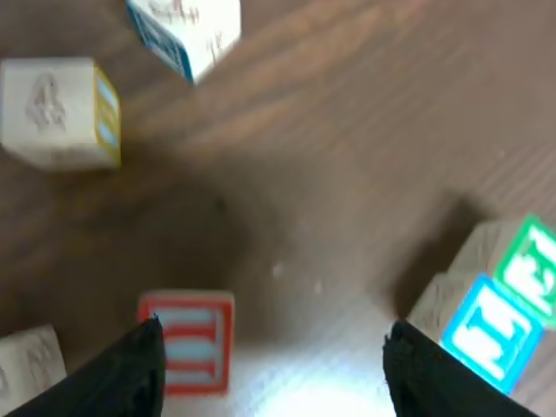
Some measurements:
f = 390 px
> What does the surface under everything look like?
It is brown with streaky wood grain and a bright glare near the bottom.
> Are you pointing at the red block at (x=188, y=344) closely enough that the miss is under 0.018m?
no
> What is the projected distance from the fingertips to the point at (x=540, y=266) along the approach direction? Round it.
Still 0.04m.
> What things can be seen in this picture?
Toy blocks, a wooden surface and two dark gripper fingers
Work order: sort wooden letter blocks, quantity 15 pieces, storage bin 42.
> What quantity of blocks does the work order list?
15 pieces
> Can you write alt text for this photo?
A blurry view past a robot gripper of small colourful letter blocks scattered on a brown wooden table.
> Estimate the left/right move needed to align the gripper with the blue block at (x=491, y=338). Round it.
0.07m to the right, roughly.
